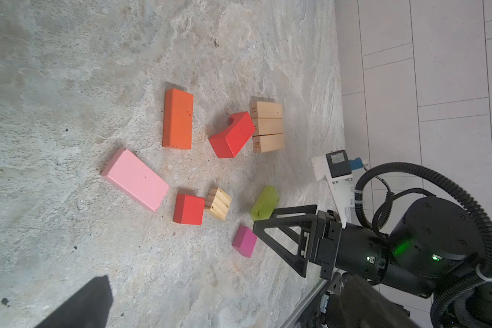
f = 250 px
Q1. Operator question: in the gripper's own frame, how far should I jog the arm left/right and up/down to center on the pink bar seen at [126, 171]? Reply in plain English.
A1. The alignment correction needed for the pink bar seen at [126, 171] in gripper coordinates is 8.9 cm left and 3.3 cm down.

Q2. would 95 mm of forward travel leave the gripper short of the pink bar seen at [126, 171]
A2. Yes.

